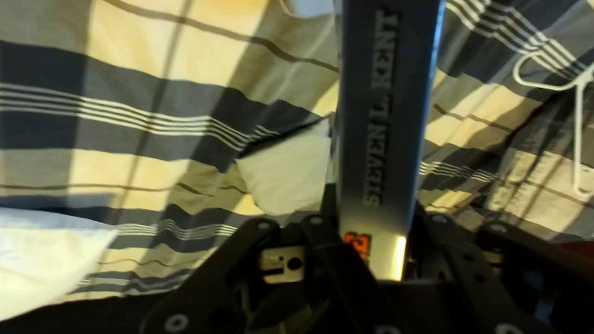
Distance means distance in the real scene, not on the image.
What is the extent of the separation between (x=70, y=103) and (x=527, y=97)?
28.75 inches

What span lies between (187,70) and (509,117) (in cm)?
61.7

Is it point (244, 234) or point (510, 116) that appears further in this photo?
point (510, 116)

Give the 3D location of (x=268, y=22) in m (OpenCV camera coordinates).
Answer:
(-0.034, -0.157, 0.367)

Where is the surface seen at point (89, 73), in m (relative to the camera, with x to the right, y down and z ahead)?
(-0.225, -0.103, 0.366)

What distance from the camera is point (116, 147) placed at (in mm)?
462

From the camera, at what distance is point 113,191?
0.54m

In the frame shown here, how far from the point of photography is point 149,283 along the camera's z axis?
855 mm

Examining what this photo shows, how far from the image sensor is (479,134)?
0.70 meters

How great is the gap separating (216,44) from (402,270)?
0.34 meters

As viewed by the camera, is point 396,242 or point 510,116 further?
point 510,116

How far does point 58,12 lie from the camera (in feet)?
1.02

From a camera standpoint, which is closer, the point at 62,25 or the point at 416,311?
the point at 416,311

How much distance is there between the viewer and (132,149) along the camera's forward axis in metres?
0.47

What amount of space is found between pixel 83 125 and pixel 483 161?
81.0cm

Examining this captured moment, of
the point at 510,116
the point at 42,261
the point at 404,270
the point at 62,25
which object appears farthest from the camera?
the point at 510,116

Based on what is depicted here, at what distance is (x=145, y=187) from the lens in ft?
1.80

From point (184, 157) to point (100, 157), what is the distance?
4.35 inches

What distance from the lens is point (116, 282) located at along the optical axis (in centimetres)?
80.1

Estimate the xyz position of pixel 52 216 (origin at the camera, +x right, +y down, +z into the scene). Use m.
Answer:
(-0.377, 0.073, 0.519)

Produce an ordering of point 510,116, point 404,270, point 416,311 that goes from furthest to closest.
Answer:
point 510,116 → point 404,270 → point 416,311

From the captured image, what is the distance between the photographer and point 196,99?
431 millimetres

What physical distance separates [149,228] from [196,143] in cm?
25.6
